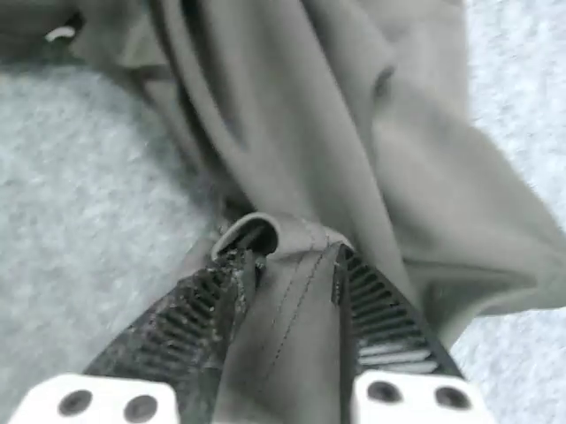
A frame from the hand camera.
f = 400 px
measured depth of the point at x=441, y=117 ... 17 centimeters
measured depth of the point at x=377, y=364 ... 8 centimeters
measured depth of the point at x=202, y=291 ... 10 centimeters
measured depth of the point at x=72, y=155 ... 16 centimeters
